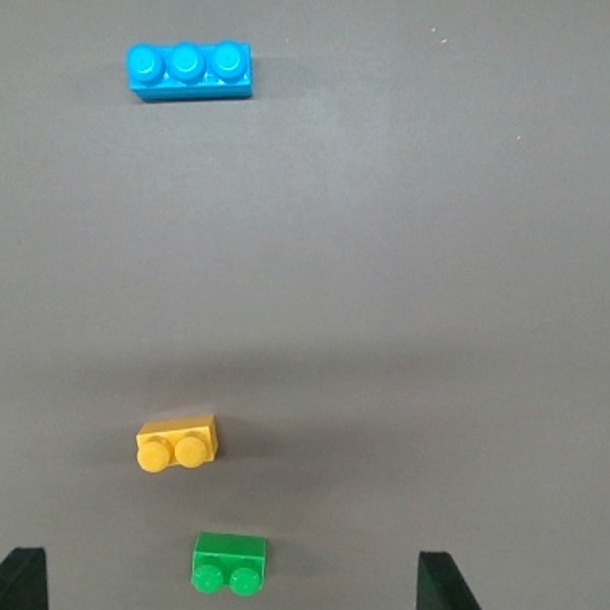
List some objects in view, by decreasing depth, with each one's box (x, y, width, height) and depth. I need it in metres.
- green toy brick: [193, 532, 74, 65]; 0.539 m
- yellow toy brick: [136, 414, 82, 58]; 0.517 m
- blue toy brick: [126, 40, 126, 62]; 0.463 m

